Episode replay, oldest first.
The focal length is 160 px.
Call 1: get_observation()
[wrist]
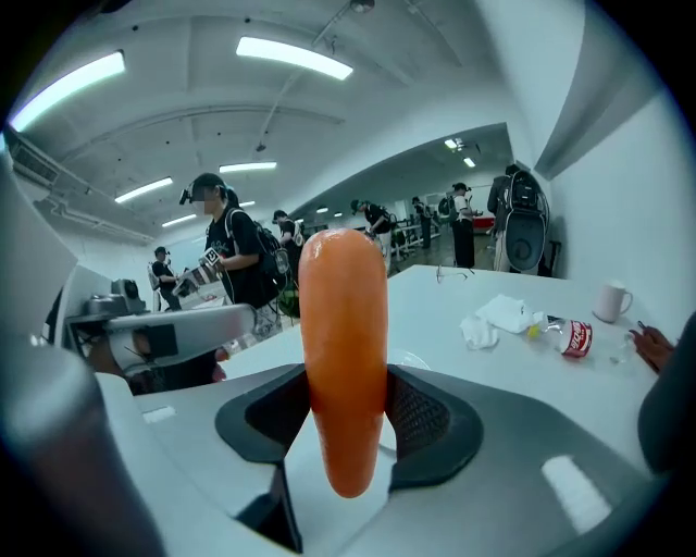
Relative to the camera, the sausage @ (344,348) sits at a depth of 0.07 metres.
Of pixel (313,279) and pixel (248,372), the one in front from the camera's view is pixel (313,279).
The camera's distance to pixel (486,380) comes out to 0.19 metres.
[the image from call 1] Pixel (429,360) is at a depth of 0.26 metres.
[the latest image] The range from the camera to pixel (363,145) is 2.53 metres.
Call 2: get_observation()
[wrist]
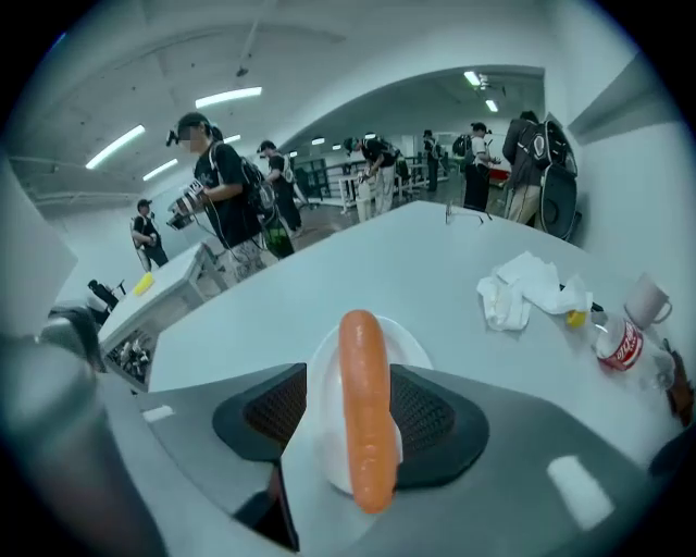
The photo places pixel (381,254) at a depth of 0.34 metres.
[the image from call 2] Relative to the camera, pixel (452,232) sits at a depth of 0.37 metres.
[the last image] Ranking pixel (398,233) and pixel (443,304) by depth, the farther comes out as pixel (398,233).
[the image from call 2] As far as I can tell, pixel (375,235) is 0.42 metres from the camera.
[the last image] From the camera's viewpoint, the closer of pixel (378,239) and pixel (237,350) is pixel (237,350).
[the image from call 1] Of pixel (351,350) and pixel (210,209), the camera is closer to pixel (351,350).
